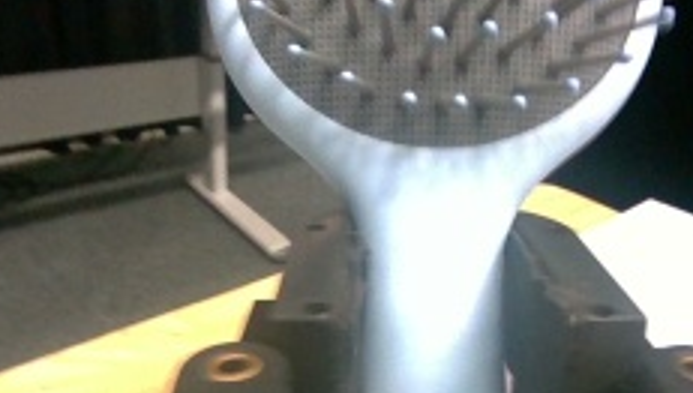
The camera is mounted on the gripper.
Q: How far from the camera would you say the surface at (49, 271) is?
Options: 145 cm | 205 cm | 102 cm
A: 145 cm
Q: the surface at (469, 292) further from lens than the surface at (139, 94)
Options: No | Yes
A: No
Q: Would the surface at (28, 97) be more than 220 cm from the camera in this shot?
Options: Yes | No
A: No
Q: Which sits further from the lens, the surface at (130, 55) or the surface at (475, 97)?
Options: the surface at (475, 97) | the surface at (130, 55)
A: the surface at (130, 55)
